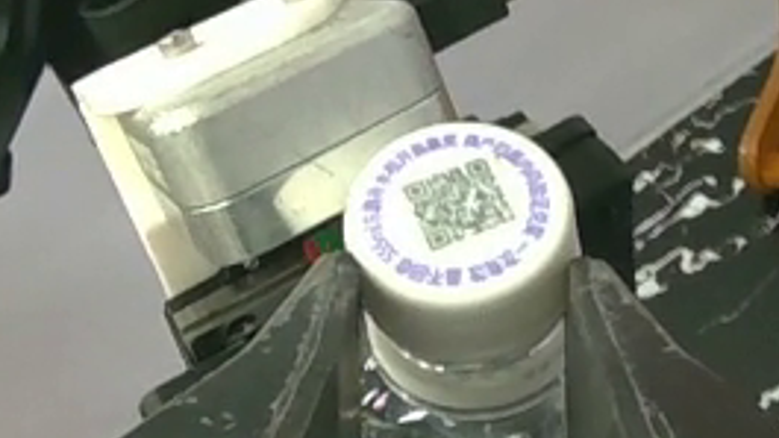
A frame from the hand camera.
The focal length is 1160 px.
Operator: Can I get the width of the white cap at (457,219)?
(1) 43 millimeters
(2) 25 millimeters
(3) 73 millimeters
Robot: 2
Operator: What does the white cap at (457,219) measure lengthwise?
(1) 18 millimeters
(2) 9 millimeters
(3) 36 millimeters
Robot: 3
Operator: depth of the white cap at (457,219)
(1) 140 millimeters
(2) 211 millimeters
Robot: 1
